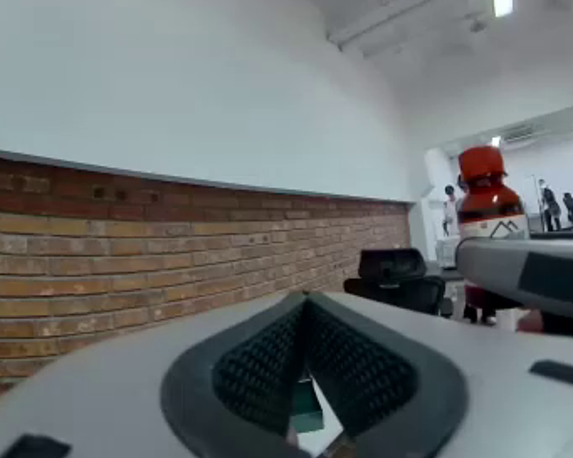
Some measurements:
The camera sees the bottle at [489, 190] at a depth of 128 millimeters.
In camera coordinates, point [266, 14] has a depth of 1164 millimeters.
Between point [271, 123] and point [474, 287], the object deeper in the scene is point [271, 123].
